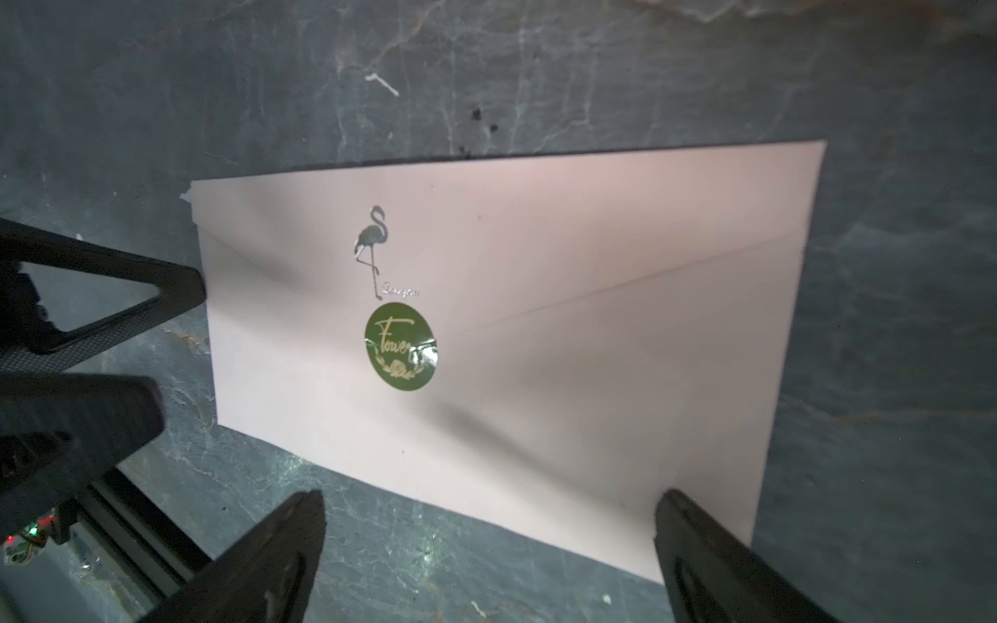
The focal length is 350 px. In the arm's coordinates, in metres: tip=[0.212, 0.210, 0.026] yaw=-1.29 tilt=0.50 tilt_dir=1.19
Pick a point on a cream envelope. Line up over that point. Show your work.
Cream envelope: pixel (604, 275)
Going straight down, the gripper lands at: (516, 467)
Gap right in the picture ≈ 0.024 m
Gap up in the picture ≈ 0.059 m
Picture right, in the arm's axes = (cos(yaw), sin(yaw)) = (cos(-1.29), sin(-1.29)) = (0.277, -0.961)
Picture up, in the arm's axes = (-sin(yaw), cos(yaw)) = (0.961, 0.277)
Move = gap right · picture right + gap up · picture up = 0.024 · (0.277, -0.961) + 0.059 · (0.961, 0.277) = (0.063, -0.007) m
New position = tip + move = (0.212, 0.210) + (0.063, -0.007) = (0.275, 0.203) m
Distance to move = √(0.063² + (-0.007)²) = 0.063 m
Lined up before moving (within 0.02 m)? 0.063 ≥ 0.02, so no
